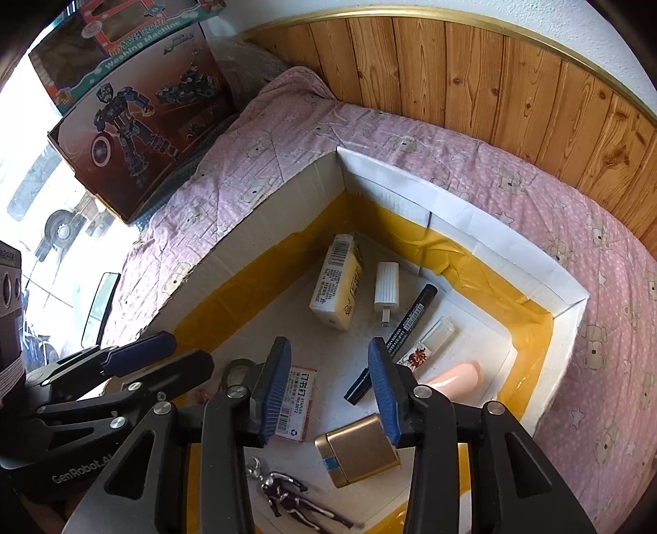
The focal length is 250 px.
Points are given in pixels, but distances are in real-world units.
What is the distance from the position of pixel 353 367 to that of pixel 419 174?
0.879 ft

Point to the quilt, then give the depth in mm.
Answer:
(534,197), 263 mm

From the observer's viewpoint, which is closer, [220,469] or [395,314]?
[220,469]

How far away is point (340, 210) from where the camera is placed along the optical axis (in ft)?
0.782

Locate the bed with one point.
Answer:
(575, 246)

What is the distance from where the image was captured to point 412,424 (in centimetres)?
6.4

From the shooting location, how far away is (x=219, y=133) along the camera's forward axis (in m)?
0.522

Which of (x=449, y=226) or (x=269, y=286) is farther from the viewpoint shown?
(x=269, y=286)

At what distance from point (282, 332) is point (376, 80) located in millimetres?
472

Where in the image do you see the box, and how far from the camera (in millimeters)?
(472, 222), 142 millimeters

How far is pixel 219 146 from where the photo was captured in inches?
17.28

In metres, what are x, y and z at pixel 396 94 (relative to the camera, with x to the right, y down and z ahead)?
(0.129, -0.350, 0.374)

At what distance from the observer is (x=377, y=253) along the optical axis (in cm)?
26.8

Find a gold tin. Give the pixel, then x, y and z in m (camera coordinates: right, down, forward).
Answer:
(357, 452), at (0.021, 0.123, 0.149)

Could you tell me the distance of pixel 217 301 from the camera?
7.38 inches

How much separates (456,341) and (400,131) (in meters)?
0.354

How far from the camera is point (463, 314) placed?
0.724 ft

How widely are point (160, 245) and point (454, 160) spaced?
1.662 ft

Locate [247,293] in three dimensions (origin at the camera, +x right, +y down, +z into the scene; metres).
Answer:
(-0.070, 0.013, 0.212)

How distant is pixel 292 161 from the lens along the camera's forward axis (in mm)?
388

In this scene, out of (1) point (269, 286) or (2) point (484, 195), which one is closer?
(1) point (269, 286)
